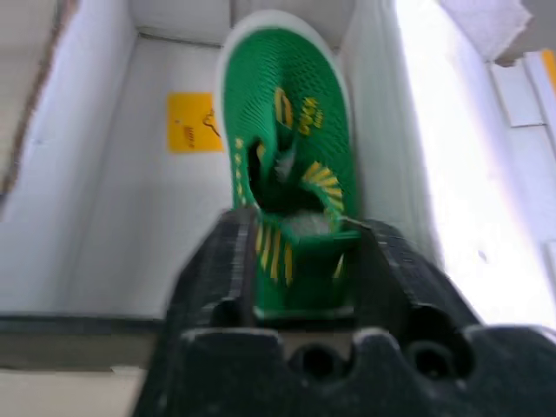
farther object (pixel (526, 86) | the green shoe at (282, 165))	pixel (526, 86)
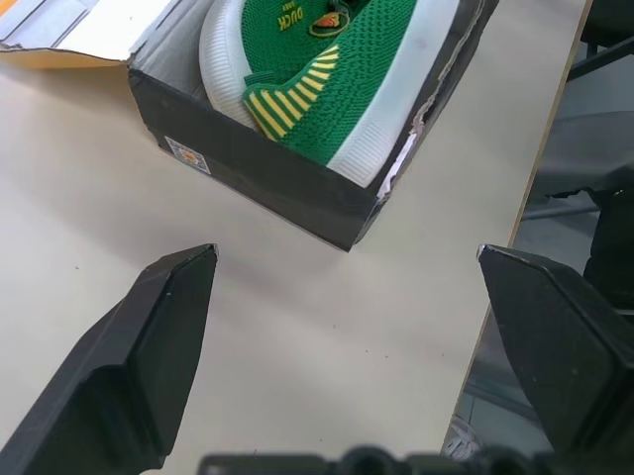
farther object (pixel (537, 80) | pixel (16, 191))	pixel (537, 80)
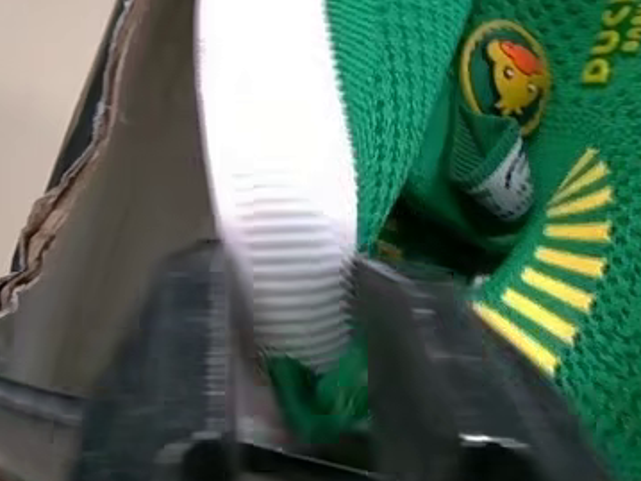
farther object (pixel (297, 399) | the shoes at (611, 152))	the shoes at (611, 152)
